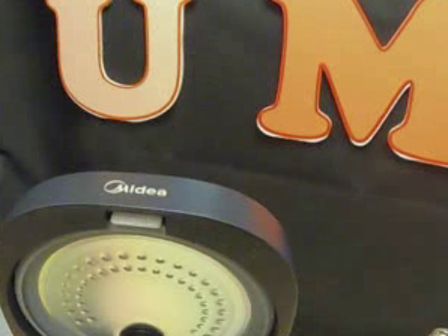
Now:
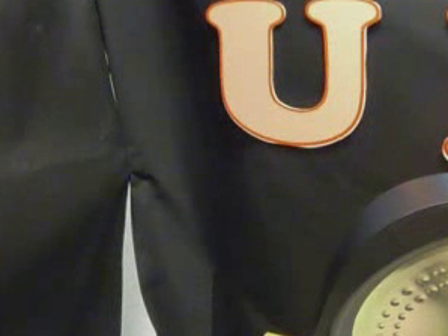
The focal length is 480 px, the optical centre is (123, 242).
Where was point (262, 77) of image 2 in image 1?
[92, 56]
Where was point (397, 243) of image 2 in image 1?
[25, 239]
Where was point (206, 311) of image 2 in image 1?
hidden
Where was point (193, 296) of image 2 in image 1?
hidden
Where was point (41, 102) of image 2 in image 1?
out of view
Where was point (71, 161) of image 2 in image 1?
out of view
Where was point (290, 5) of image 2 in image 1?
out of view
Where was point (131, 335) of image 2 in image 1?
hidden
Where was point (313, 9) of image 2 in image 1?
out of view
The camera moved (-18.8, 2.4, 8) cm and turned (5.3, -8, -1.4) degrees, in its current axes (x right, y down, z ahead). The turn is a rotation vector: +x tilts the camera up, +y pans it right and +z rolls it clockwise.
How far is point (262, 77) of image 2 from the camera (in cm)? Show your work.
In image 1: (92, 56)
Lens distortion: too large to triangulate
Estimated depth ~ 84.5 cm
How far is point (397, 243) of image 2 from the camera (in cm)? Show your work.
In image 1: (25, 239)
Lens distortion: too large to triangulate
Estimated depth ~ 25.7 cm
